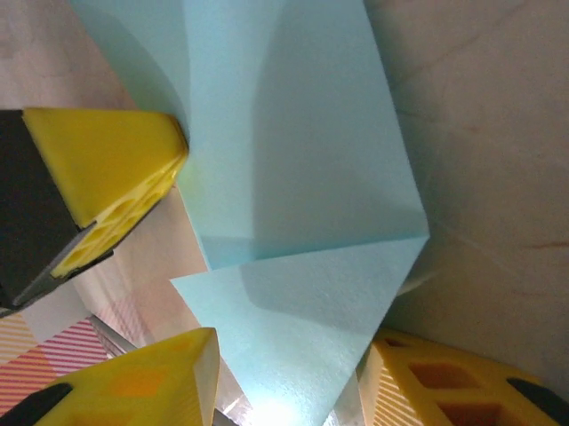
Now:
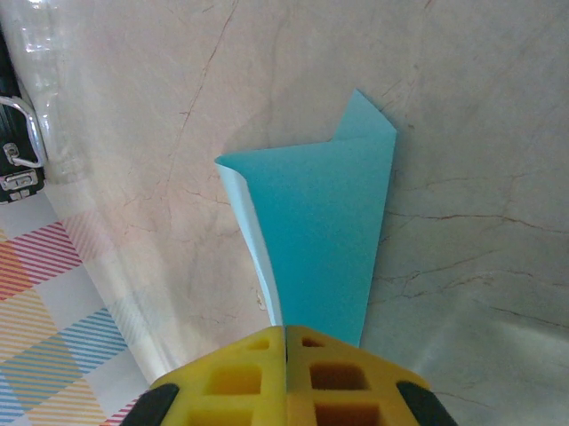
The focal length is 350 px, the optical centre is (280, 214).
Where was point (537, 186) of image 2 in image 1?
out of view
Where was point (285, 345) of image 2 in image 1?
on the gripper
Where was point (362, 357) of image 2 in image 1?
on the gripper
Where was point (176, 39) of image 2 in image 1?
out of view
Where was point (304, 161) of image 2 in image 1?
out of view
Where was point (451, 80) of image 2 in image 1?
out of view
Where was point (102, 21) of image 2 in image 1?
out of view
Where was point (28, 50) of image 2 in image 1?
out of view
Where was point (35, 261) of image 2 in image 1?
out of view
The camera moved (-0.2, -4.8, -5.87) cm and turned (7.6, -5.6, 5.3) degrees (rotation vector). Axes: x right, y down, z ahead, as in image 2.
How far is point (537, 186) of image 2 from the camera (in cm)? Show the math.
Same point in image 1: out of view, so can't triangulate
Estimated depth: about 6.7 cm
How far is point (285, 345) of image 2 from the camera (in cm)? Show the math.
Same point in image 1: it moves with the camera, so can't triangulate
Estimated depth: about 7.8 cm
